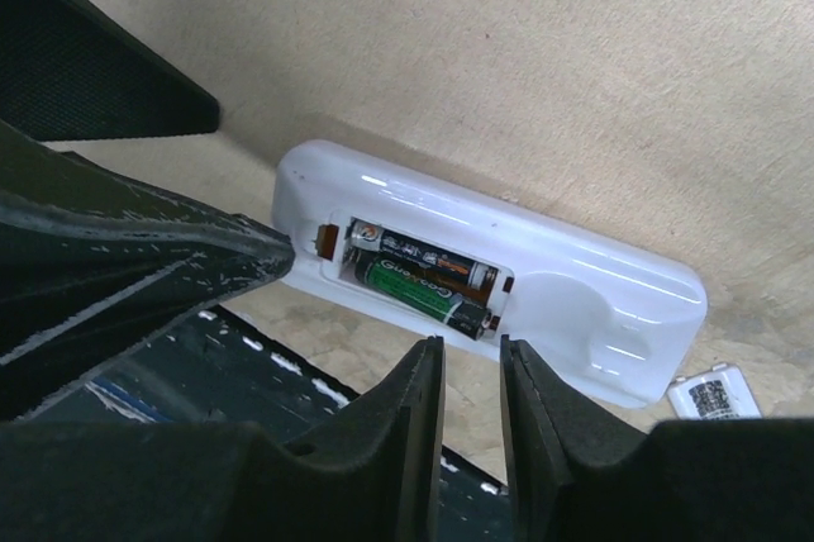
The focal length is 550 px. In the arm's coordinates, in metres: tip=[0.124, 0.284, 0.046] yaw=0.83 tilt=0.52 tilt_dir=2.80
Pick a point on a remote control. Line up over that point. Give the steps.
Remote control: at (604, 302)
Where the gripper would land: (483, 320)
Gap right in the image ≈ 0.034 m
Gap up in the image ≈ 0.007 m
Image right, in the arm's axes = (cos(yaw), sin(yaw)) = (cos(0.83), sin(0.83)) = (0.675, 0.738)
Image up, in the arm's axes = (-sin(yaw), cos(yaw)) = (-0.738, 0.675)
Move = gap right × image right + gap up × image up = 0.034 × (0.675, 0.738) + 0.007 × (-0.738, 0.675) = (0.018, 0.030) m
Target = tip + move = (0.124, 0.284) + (0.018, 0.030) = (0.142, 0.314) m
Length of the move = √(0.018² + 0.030²) = 0.035 m
Lined up before moving (within 0.02 m)? 0.035 ≥ 0.02, so no
